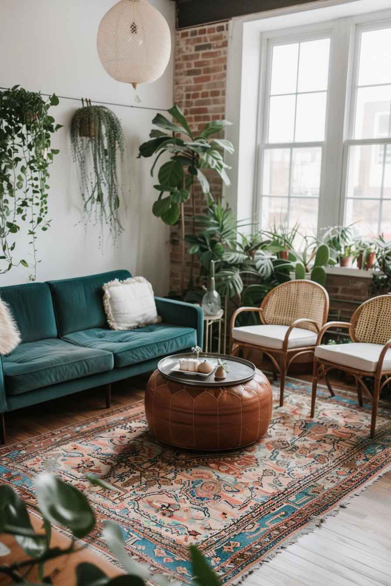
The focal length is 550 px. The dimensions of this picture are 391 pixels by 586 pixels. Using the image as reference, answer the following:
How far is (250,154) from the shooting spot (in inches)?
216

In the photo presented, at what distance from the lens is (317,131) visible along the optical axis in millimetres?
5164

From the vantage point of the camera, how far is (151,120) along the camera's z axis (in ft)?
17.5

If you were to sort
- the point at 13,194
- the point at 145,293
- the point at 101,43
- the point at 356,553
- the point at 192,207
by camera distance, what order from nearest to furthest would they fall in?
1. the point at 356,553
2. the point at 101,43
3. the point at 13,194
4. the point at 145,293
5. the point at 192,207

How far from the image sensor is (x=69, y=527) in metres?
0.55

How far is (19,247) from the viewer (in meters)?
4.30

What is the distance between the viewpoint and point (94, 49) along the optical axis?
4.72 meters

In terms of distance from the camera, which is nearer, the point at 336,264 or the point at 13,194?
the point at 13,194

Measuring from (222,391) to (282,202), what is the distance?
2.80 m

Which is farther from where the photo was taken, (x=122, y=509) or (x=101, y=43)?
(x=101, y=43)

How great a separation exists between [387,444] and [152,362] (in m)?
1.76

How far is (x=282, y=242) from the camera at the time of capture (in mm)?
5266

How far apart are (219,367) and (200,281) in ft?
7.70

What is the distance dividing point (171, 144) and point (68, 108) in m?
1.07

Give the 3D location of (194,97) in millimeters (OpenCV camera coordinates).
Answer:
(-7, -1952, 5508)

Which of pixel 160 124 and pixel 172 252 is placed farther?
pixel 172 252

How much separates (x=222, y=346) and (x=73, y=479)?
281cm

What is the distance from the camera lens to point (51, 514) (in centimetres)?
55

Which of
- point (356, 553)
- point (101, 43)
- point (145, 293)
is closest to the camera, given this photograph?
point (356, 553)

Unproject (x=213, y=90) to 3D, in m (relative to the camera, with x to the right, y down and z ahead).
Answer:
(0.17, -1.97, 5.38)

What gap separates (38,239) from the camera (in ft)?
14.6

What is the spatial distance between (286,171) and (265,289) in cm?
125

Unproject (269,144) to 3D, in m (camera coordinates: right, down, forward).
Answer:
(0.74, -1.46, 5.46)
